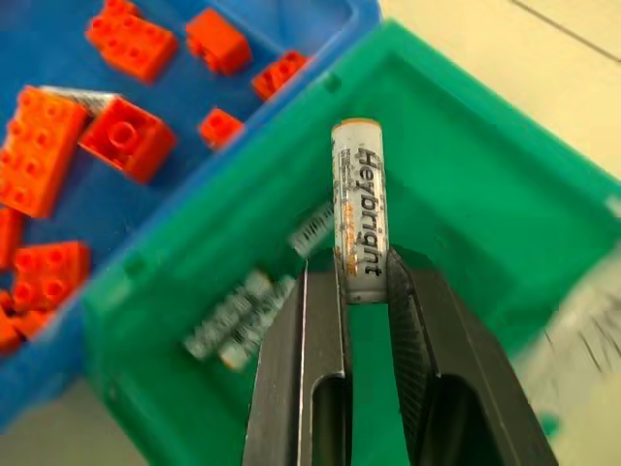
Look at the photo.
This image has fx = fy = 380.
How far does the battery at (360,209) lie from the point of view of this shot? No need to be exact. -> roughly 10 cm
I'm trying to figure out if the spot at (555,149) or the spot at (19,237) is closer to the camera. Which? -> the spot at (555,149)
What's the range from the camera to the spot at (143,390)? No need to be exact. -> roughly 13 cm
closer one? the spot at (114,392) / the spot at (60,162) -> the spot at (114,392)
